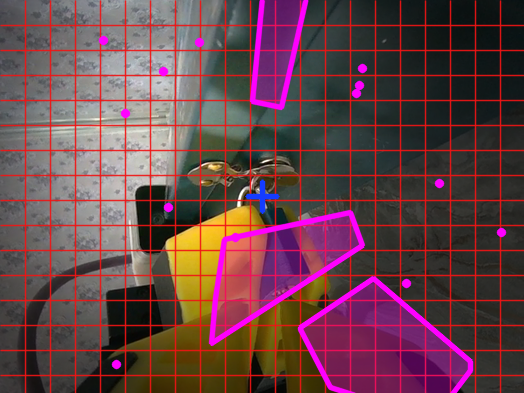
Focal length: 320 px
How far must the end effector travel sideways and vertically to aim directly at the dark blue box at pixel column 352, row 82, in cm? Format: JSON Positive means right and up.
{"right_cm": 2, "up_cm": 7}
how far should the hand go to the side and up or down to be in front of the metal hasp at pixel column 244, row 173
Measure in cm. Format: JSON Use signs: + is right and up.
{"right_cm": -1, "up_cm": 3}
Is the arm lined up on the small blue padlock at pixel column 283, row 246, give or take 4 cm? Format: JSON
{"value": true}
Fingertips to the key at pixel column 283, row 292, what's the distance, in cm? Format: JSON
{"value_cm": 1}
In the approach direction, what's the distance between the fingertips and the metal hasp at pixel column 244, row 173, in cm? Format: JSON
{"value_cm": 3}
